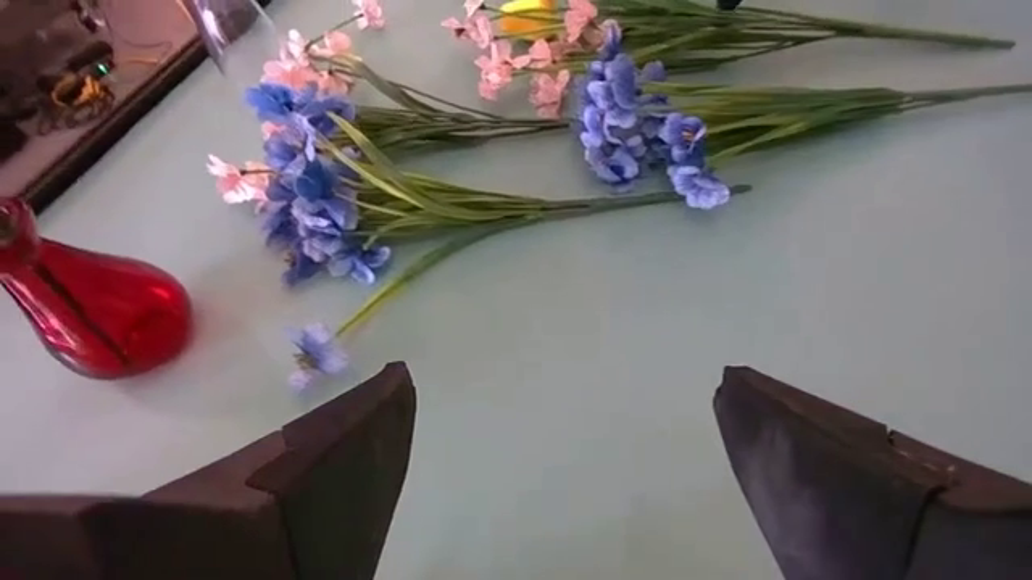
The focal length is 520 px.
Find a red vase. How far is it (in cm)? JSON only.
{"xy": [105, 305], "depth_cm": 26.6}
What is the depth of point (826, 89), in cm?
30.1
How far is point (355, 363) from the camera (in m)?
0.276
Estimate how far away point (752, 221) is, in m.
0.283
